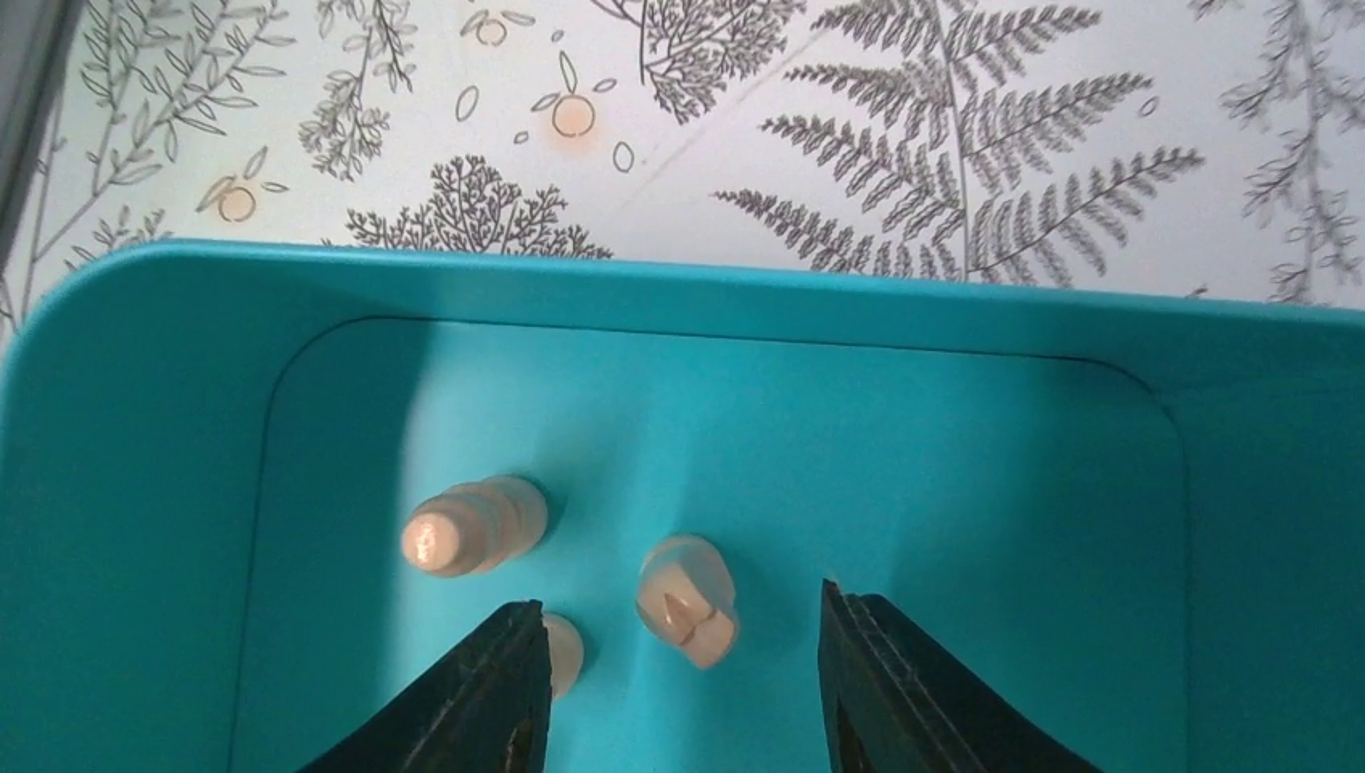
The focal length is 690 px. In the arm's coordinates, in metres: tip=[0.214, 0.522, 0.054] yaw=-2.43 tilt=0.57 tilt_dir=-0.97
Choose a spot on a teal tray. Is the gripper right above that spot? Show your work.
Teal tray: pixel (1059, 466)
Spot straight below the gripper: (698, 634)
Offset right in the picture: about 0.074 m
Offset up in the picture: about 0.023 m
Picture right, in the arm's axes = (cos(yaw), sin(yaw)) = (cos(-2.43), sin(-2.43)) = (-0.757, -0.653)
Picture up, in the arm's axes = (-sin(yaw), cos(yaw)) = (0.653, -0.757)
Move = offset right * picture right + offset up * picture up = 0.074 * (-0.757, -0.653) + 0.023 * (0.653, -0.757) = (-0.041, -0.066) m
Goal = tip + move = (0.214, 0.522) + (-0.041, -0.066) = (0.173, 0.456) m
Length of the move = sqrt((-0.041)^2 + (-0.066)^2) = 0.078 m
Lined up (within 0.02 m)? 0.078 >= 0.02, so no
